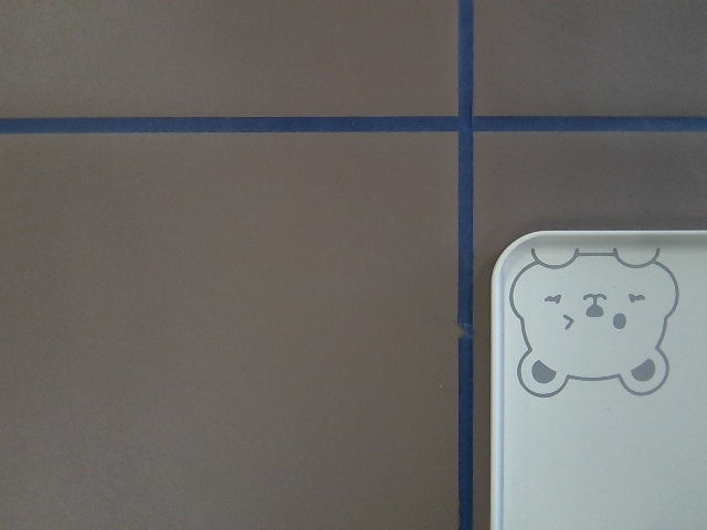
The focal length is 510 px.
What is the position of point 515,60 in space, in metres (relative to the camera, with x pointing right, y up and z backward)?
(0.105, 0.136, -0.336)

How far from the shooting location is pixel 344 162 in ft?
1.104

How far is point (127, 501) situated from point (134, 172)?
8.61 inches

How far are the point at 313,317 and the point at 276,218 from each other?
0.070 m

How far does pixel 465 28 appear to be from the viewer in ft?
1.097

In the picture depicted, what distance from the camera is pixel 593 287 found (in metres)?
0.340

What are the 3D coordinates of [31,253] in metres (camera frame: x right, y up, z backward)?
(-0.211, 0.010, -0.335)

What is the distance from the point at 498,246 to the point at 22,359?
1.060 feet

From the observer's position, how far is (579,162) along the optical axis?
33.9 centimetres

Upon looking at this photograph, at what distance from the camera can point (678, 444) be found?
0.345m

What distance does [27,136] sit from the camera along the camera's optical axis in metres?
0.332

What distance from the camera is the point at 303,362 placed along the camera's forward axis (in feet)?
1.120

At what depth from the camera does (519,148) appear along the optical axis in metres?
0.338

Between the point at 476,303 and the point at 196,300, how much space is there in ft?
0.608

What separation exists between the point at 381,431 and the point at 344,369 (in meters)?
0.049

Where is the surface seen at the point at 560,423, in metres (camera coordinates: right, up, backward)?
(0.138, -0.104, -0.343)

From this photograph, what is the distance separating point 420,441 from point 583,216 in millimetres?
185

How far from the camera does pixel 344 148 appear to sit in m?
0.336
